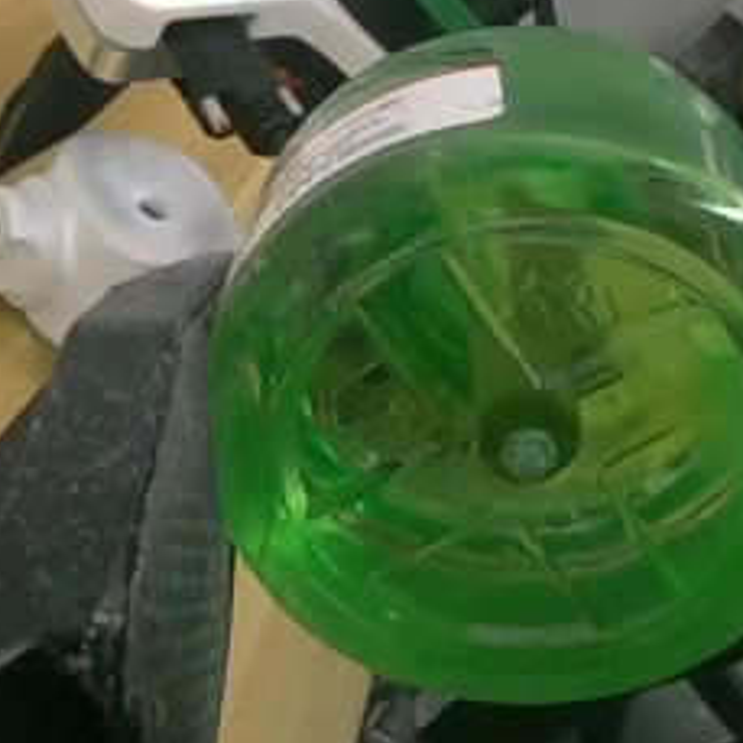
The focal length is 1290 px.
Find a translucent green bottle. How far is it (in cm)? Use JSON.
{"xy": [533, 387], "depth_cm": 8.6}
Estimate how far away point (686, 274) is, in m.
0.082
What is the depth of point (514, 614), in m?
0.092
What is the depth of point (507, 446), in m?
0.088
